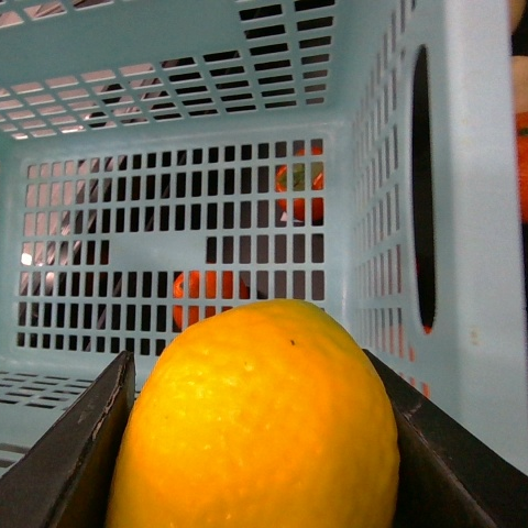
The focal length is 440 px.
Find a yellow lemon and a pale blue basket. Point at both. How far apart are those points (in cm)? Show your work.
Yellow lemon: pixel (259, 418), depth ≈ 6.4 cm
Pale blue basket: pixel (183, 220), depth ≈ 37.2 cm
Gap across the image ≈ 6.8 cm
Depth gap = 37.2 − 6.4 = 30.8 cm
Distance = √(gap across the image² + depth gap²) = √(6.8² + 30.8²) = 31.5 cm
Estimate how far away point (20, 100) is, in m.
0.33
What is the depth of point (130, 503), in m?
0.07
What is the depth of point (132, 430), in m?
0.07
